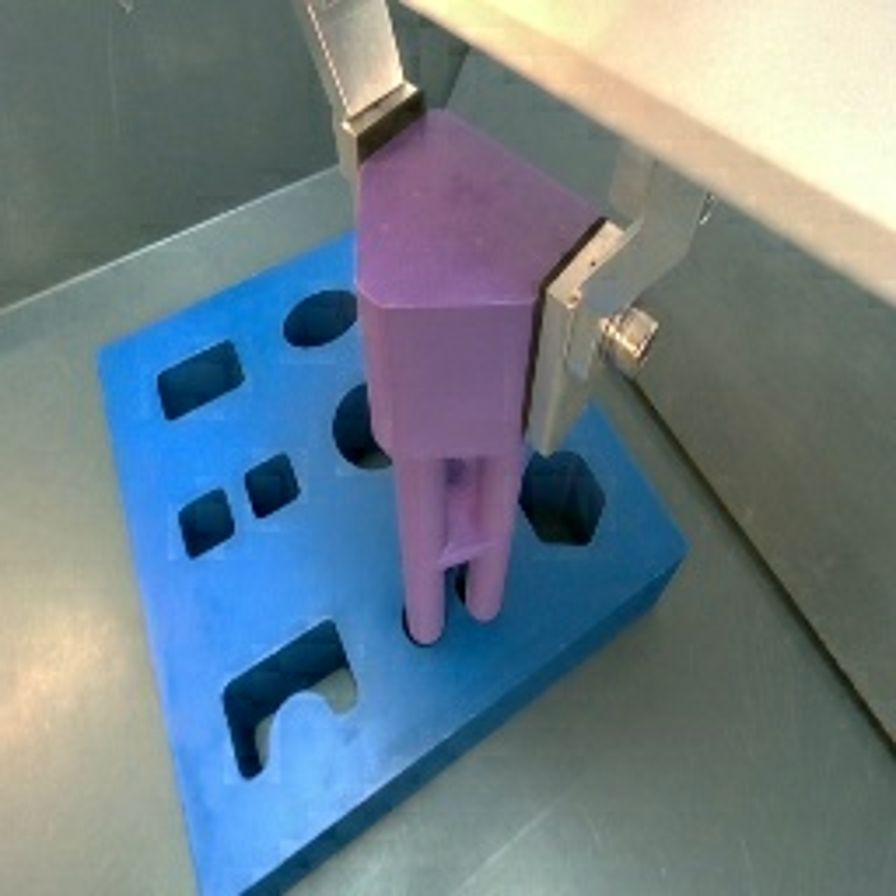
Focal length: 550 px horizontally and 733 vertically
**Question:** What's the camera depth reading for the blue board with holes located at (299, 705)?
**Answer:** 219 millimeters, roughly.

